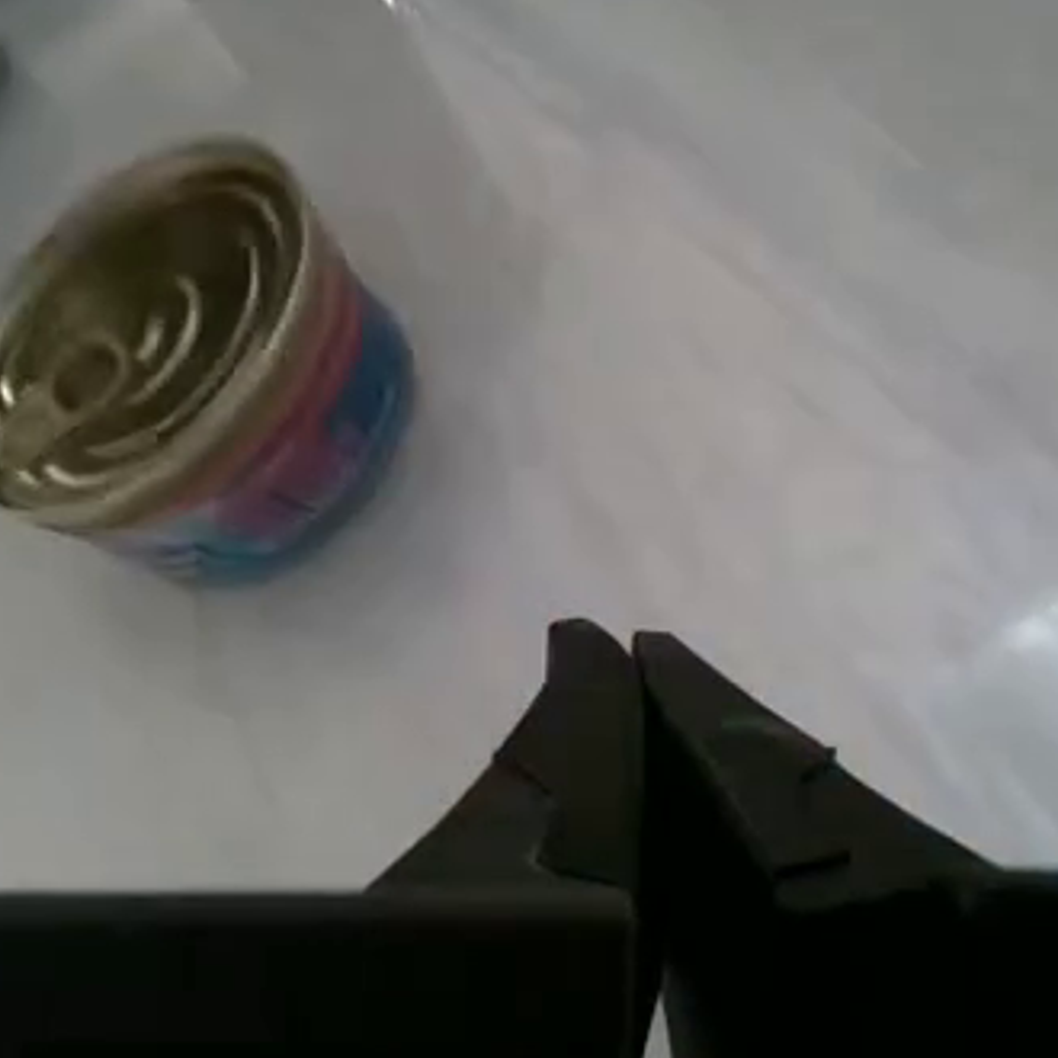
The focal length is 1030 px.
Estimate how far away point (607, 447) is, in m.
0.193
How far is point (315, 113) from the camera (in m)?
0.282
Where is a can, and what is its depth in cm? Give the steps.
Pixel: (190, 363)
Opposite edges: (50, 523), (331, 242)
Size in the image = sqrt((331 - 50)**2 + (523 - 242)**2) = 397 px
Physical size ~ 7.1 cm
Depth = focal length * physical size / size in the image = 1030 * 7.1 / 397 = 18.4 cm
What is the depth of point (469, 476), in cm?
20.3
